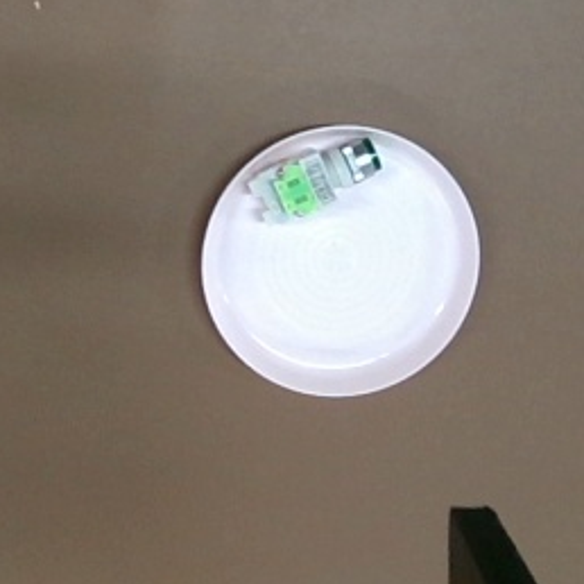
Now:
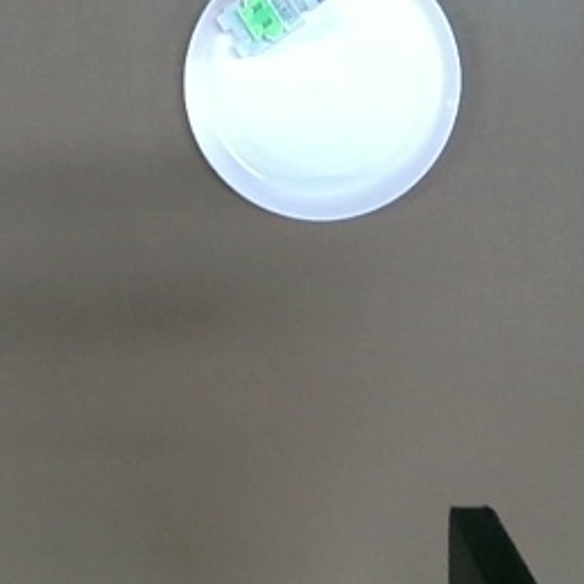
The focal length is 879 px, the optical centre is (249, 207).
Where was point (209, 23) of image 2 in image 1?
[239, 187]
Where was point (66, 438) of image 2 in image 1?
[12, 579]
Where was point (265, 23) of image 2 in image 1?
[300, 200]
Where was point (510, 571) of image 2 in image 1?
on the gripper
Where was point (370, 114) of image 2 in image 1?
[382, 295]
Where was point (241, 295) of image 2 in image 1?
[222, 454]
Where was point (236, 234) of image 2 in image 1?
[228, 394]
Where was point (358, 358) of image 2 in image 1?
[329, 528]
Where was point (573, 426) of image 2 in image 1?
out of view
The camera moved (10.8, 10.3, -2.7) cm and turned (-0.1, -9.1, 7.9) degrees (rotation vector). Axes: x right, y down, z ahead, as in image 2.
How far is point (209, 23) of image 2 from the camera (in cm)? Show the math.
Match in image 1: (239, 187)
Lens distortion: small
Without the rotation = (239, 187) rotated by (0.1, 9.1, -7.9) degrees = (376, 177)
Disparity in x = 376 − 209 = 167 px
Pixels from centre = 376 − 249 = 127 px
Depth = (focal length × move right − pixels from centre × move ahead) / disparity = (879 × 10.8 − 127 × (-2.7)) / 167 = (9493.2 − (-342.9)) / 167 = 9836.1 / 167 = 58.9 cm
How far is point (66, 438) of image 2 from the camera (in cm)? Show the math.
Match in image 1: (12, 579)
Lens distortion: small
Without the rotation = (12, 579) rotated by (0.1, 9.1, -7.9) degrees = (208, 587)
Disparity in y = 587 − 438 = 149 px
Pixels from centre = 587 − 207 = 380 px
Depth = (focal length × move down − pixels from centre × move ahead) / disparity = (879 × 10.3 − 380 × (-2.7)) / 149 = (9053.7 − (-1026)) / 149 = 10079.7 / 149 = 67.6 cm
